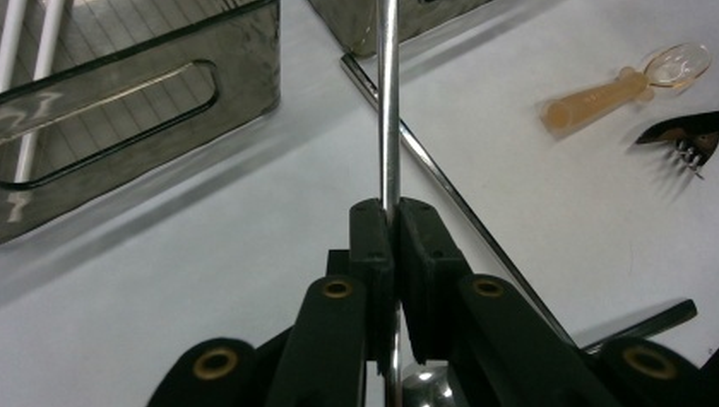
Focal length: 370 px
<question>How far away does the surface at (545, 31) sit from the point where this was shot?</question>
<answer>253 millimetres</answer>
<question>How far away does the surface at (122, 31) sit from the point where this was shot?</question>
<answer>199 millimetres</answer>
<question>How far away does the surface at (250, 62) sit from the point where this was shot?</question>
<answer>152 millimetres</answer>
<question>How far away does the surface at (93, 235) sit from the point where this was shot?</question>
<answer>167 millimetres</answer>
